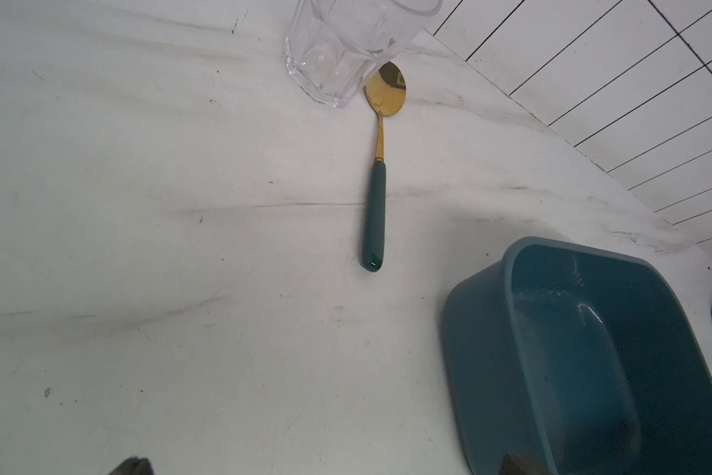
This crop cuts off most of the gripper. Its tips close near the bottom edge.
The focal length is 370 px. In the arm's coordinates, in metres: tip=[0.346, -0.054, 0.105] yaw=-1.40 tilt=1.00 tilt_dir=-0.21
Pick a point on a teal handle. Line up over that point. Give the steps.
Teal handle: pixel (372, 250)
Where the gripper would land: (214, 458)
Gap right in the picture ≈ 0.088 m
Gap up in the picture ≈ 0.114 m
Picture right, in the arm's axes = (cos(yaw), sin(yaw)) = (cos(-1.40), sin(-1.40)) = (0.170, -0.985)
Picture up, in the arm's axes = (-sin(yaw), cos(yaw)) = (0.985, 0.170)
Move = gap right × picture right + gap up × picture up = 0.088 × (0.170, -0.985) + 0.114 × (0.985, 0.170) = (0.127, -0.067) m
Target = tip + move = (0.346, -0.054) + (0.127, -0.067) = (0.473, -0.121) m
Length of the move = √(0.127² + (-0.067)²) = 0.144 m
Already lined up (within 0.02 m)? 0.144 ≥ 0.02, so no
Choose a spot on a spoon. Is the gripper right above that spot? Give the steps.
Spoon: pixel (387, 90)
Where the gripper would land: (214, 458)
Gap right in the picture ≈ 0.107 m
Gap up in the picture ≈ 0.250 m
Picture right, in the arm's axes = (cos(yaw), sin(yaw)) = (cos(-1.40), sin(-1.40)) = (0.170, -0.985)
Picture up, in the arm's axes = (-sin(yaw), cos(yaw)) = (0.985, 0.170)
Move = gap right × picture right + gap up × picture up = 0.107 × (0.170, -0.985) + 0.250 × (0.985, 0.170) = (0.264, -0.063) m
Target = tip + move = (0.346, -0.054) + (0.264, -0.063) = (0.610, -0.117) m
Length of the move = √(0.264² + (-0.063)²) = 0.271 m
Lined up (within 0.02 m)? 0.271 ≥ 0.02, so no
